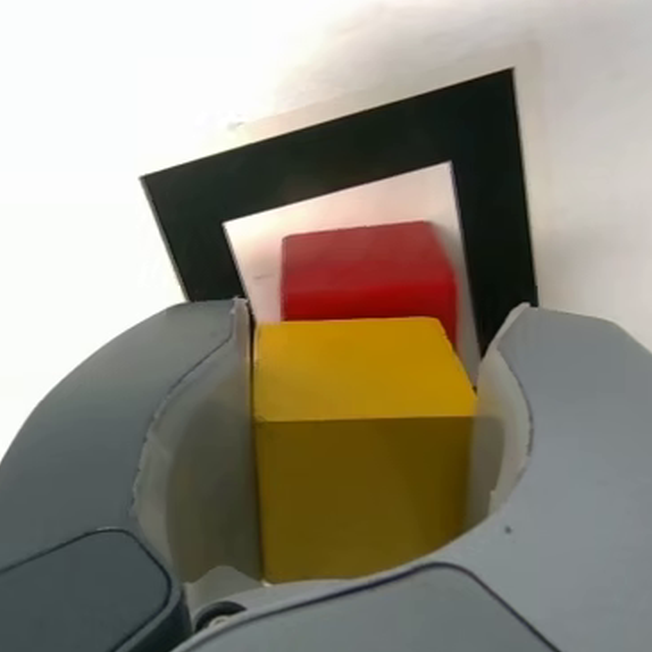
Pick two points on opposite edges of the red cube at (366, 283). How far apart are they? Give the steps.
Physical size ~ 4.0 cm
Opposite edges: (281, 283), (456, 283)
Apparent size = 456 - 281 = 175 px
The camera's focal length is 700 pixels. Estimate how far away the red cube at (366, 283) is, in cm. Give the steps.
Distance = focal length * physical size / apparent size = 700 * 4.0 / 175 = 16.0 cm
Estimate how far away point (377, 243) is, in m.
0.178
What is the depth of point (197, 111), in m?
0.178
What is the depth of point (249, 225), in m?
0.193
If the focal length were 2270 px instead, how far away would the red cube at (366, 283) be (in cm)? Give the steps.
Distance = focal length * physical size / apparent size = 2270 * 4.0 / 175 = 51.9 cm
